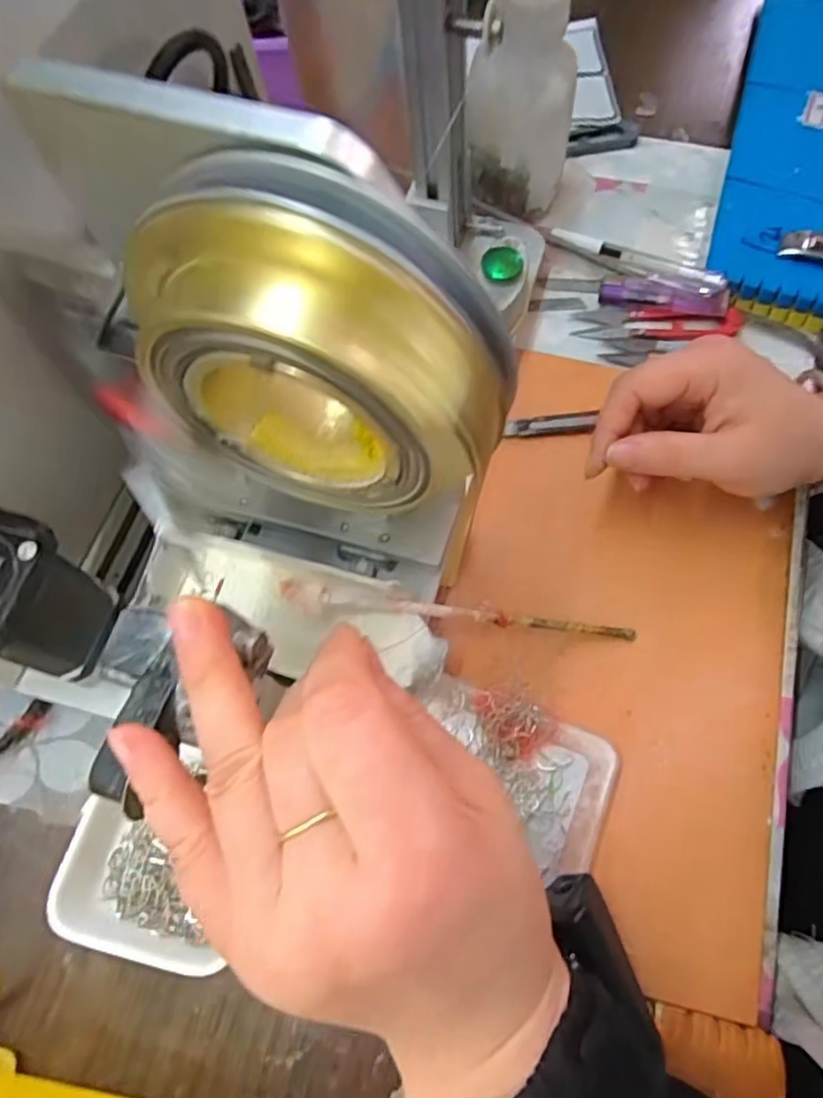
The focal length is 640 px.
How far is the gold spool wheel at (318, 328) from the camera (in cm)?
19.4
